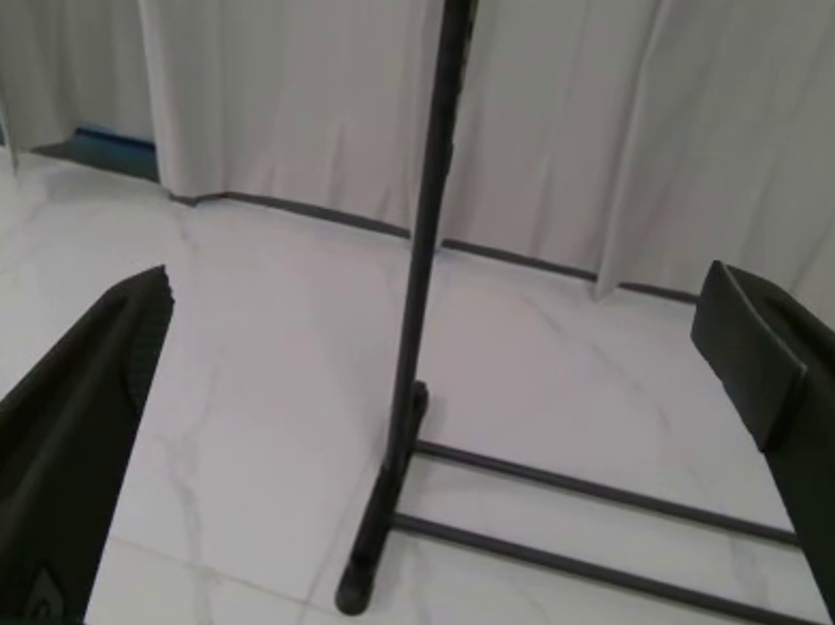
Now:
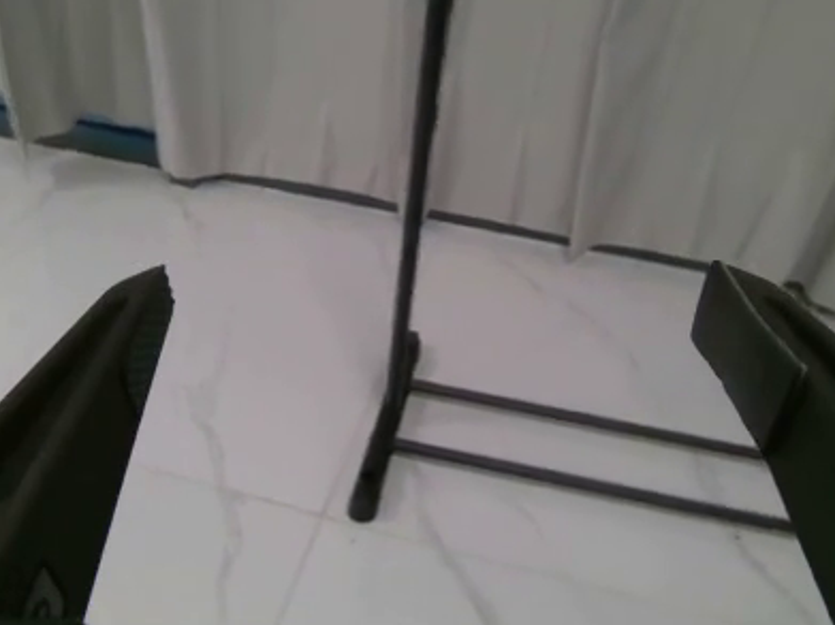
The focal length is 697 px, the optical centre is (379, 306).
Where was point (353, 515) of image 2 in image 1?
[341, 605]
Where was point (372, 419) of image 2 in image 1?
[369, 486]
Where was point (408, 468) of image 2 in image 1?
[407, 548]
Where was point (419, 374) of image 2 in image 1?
[425, 433]
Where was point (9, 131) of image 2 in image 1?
[1, 138]
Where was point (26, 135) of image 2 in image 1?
[16, 143]
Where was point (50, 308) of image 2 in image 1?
[27, 340]
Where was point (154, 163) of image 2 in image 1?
[154, 177]
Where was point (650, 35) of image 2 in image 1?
[695, 57]
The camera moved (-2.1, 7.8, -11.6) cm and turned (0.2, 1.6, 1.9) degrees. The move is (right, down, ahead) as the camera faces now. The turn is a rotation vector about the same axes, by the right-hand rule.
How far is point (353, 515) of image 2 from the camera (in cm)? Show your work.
Match in image 1: (341, 605)
Lens distortion: small
With the camera's turn undone = (341, 605) rotated by (-0.2, -1.6, -1.9) degrees = (331, 610)
Disparity in y = 610 - 515 = 95 px
Pixels from centre = 610 - 306 = 304 px
Depth = (focal length * move down - pixels from centre * move ahead) / disparity = (697 * 7.8 - 304 * (-11.6)) / 95 = (5436.6 - (-3526.4)) / 95 = 8963 / 95 = 94.3 cm
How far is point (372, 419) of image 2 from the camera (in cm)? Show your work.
Match in image 1: (369, 486)
Lens distortion: small
With the camera's turn undone = (369, 486) rotated by (-0.2, -1.6, -1.9) degrees = (356, 489)
Disparity in y = 489 - 419 = 70 px
Pixels from centre = 489 - 306 = 183 px
Depth = (focal length * move down - pixels from centre * move ahead) / disparity = (697 * 7.8 - 183 * (-11.6)) / 70 = (5436.6 - (-2122.8)) / 70 = 7559.4 / 70 = 108.0 cm
